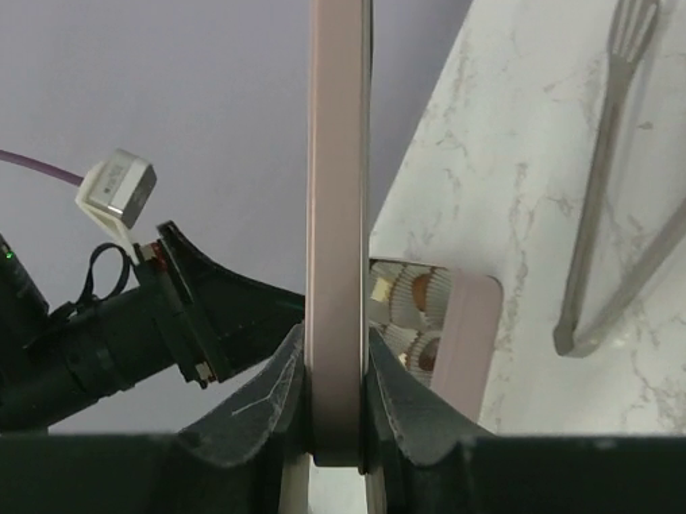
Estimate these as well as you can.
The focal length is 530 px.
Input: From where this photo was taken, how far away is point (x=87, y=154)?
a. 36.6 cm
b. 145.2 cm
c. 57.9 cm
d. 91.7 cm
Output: c.
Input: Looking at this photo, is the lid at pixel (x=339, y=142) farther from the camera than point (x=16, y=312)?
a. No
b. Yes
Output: a.
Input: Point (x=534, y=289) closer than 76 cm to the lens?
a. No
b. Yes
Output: b.
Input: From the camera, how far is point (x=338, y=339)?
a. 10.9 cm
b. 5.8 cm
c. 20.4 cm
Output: a.
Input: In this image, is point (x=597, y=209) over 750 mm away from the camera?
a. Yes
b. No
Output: b.
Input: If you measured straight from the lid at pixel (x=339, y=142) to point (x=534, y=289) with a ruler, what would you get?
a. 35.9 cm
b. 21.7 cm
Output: a.
